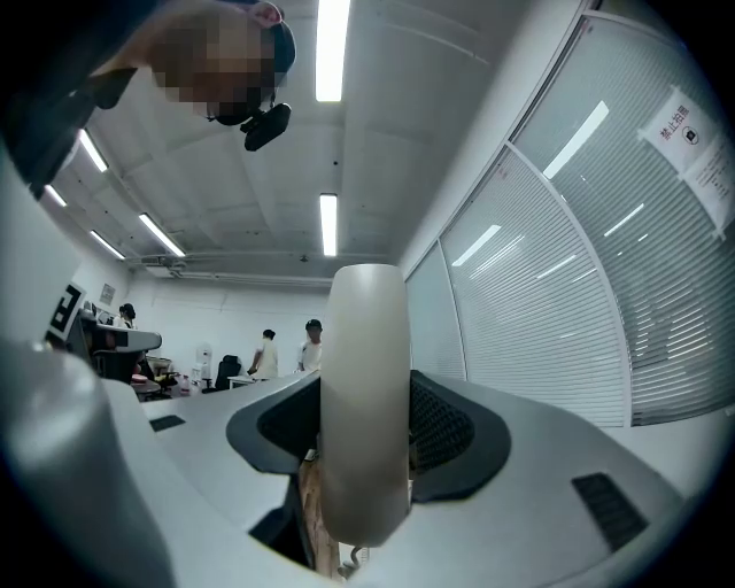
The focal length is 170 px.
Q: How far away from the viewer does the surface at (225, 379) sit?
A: 2.56 m
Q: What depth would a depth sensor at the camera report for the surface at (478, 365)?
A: 1.10 m
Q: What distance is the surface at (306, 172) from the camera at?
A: 2.25 m
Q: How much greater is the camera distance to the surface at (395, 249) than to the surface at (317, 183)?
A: 0.70 m
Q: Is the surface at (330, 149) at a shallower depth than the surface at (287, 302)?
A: yep
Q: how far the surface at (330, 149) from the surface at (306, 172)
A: 0.53 m
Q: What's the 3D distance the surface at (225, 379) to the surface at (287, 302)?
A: 2.02 m
